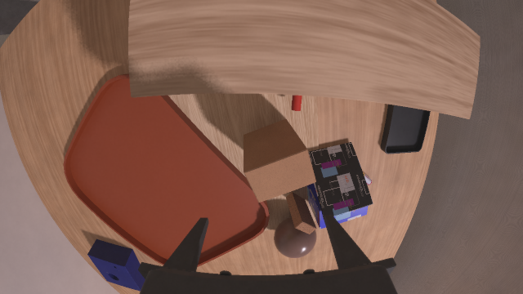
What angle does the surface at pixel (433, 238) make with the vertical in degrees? 0
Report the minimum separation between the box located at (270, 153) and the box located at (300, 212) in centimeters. 7.3
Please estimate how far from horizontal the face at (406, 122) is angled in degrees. 0
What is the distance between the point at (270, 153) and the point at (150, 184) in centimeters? 19.9
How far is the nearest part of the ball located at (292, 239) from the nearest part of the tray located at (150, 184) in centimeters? 1.4
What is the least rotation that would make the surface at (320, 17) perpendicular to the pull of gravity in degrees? 0
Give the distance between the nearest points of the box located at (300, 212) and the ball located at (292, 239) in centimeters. 0.7
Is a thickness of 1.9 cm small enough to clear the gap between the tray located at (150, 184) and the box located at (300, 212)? yes
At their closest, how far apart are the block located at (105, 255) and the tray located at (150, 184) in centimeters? 4.6
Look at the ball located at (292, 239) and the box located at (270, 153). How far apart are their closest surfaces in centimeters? 10.4
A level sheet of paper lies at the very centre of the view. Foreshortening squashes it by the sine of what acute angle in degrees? 66
